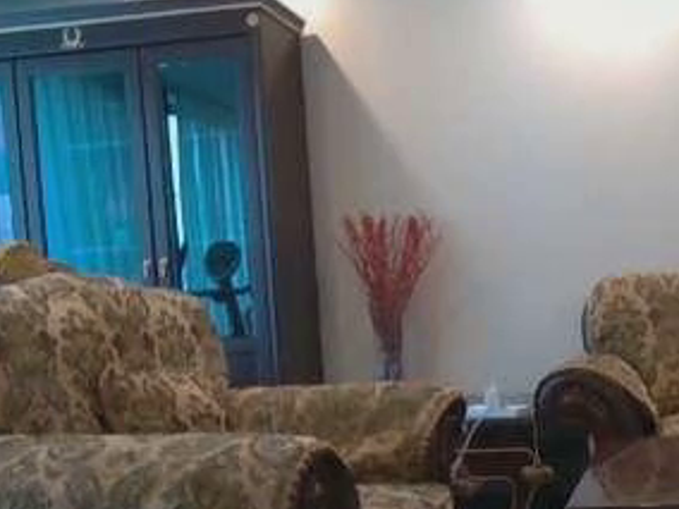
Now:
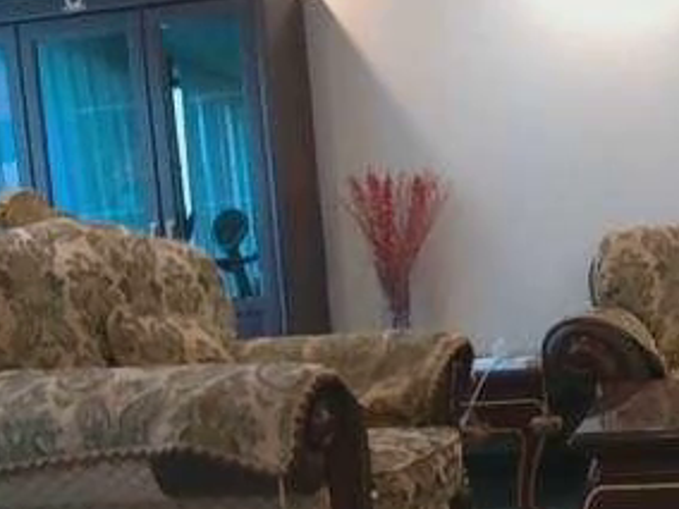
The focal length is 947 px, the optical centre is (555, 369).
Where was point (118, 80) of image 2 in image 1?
[114, 117]
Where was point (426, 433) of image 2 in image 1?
[418, 492]
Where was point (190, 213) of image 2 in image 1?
[182, 245]
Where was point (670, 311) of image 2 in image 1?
[662, 359]
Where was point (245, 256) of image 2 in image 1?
[236, 288]
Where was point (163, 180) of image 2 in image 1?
[157, 218]
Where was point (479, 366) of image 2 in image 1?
[471, 414]
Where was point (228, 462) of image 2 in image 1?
out of view
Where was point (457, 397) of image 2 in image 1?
[449, 449]
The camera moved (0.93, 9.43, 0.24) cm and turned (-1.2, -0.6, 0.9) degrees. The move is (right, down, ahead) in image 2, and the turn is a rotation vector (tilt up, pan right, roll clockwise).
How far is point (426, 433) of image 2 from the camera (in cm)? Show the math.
Match in image 1: (418, 492)
Lens distortion: small
With the camera's turn undone = (418, 492) rotated by (1.2, 0.6, -0.9) degrees = (430, 474)
Parallax in y = 474 − 433 = 41 px
Pixels from centre = 474 − 369 = 105 px
Depth = (focal length × move down − pixels from centre × move ahead) / parallax = (947 × 9.43 − 105 × 0.24) / 41 = (8930.21 − 25.2) / 41 = 8905.01 / 41 = 217.2 cm
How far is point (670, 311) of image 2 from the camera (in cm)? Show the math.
Match in image 1: (662, 359)
Lens distortion: small
With the camera's turn undone = (662, 359) rotated by (1.2, 0.6, -0.9) degrees = (672, 337)
Parallax in y = 337 − 311 = 26 px
Pixels from centre = 337 − 369 = -32 px
Depth = (focal length × move down − pixels from centre × move ahead) / parallax = (947 × 9.43 − (-32) × 0.24) / 26 = (8930.21 − (-7.68)) / 26 = 8937.89 / 26 = 343.8 cm
